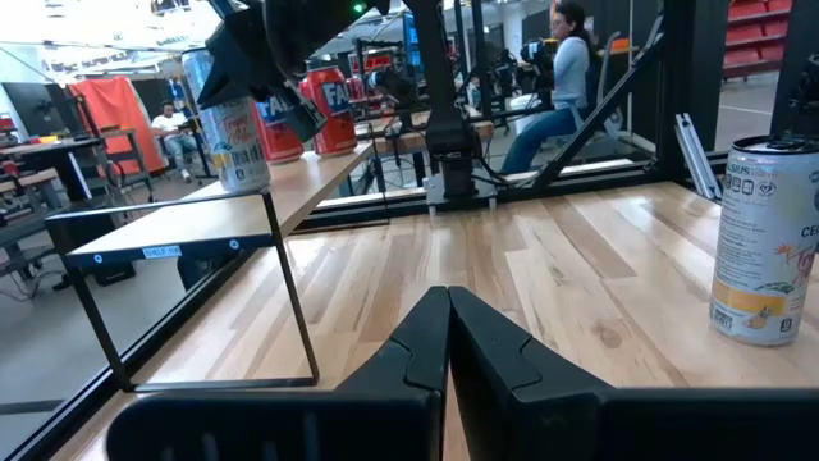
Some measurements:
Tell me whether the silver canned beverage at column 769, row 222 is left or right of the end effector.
right
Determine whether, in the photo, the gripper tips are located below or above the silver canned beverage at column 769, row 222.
below
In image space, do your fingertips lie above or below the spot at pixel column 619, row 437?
above
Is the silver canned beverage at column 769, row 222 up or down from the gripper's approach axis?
down
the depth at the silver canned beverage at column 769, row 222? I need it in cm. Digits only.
28.6
